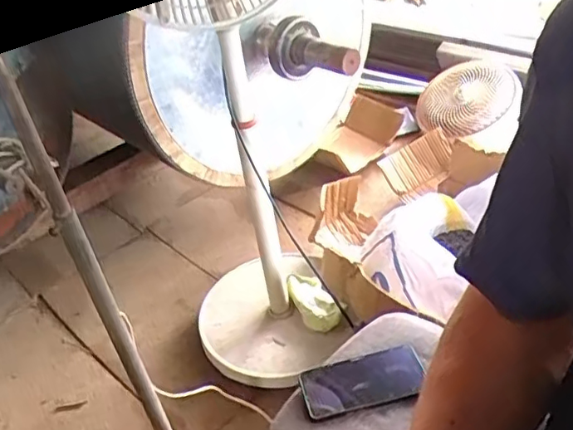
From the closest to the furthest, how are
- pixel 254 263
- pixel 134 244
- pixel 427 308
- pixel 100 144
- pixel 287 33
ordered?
1. pixel 427 308
2. pixel 287 33
3. pixel 254 263
4. pixel 134 244
5. pixel 100 144

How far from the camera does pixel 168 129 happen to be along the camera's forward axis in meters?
1.139

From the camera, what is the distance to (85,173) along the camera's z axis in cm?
152.4

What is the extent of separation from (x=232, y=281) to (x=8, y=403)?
477mm

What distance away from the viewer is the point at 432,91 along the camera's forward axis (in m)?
1.599

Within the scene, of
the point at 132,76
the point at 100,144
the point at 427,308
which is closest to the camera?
the point at 427,308

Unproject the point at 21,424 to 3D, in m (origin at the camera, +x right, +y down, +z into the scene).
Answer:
(-0.478, 0.378, 1.038)

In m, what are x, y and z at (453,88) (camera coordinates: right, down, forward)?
(0.448, -0.341, 1.548)

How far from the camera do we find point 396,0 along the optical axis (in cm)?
219.2

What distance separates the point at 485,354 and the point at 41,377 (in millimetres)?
962

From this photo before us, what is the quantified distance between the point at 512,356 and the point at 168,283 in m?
0.938

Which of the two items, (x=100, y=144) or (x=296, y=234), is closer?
(x=296, y=234)

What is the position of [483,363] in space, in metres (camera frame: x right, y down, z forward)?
(0.144, 0.108, 0.420)

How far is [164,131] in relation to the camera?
45.55 inches

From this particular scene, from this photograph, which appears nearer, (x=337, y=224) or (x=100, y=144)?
(x=337, y=224)

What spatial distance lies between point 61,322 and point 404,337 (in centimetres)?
78.3

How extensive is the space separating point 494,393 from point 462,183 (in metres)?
0.834

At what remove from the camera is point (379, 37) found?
4.835 ft

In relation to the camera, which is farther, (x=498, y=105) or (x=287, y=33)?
(x=498, y=105)

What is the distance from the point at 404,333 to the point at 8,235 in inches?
38.68

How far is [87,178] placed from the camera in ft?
4.995

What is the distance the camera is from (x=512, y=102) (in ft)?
4.943

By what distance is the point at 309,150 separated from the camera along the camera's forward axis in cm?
144.7
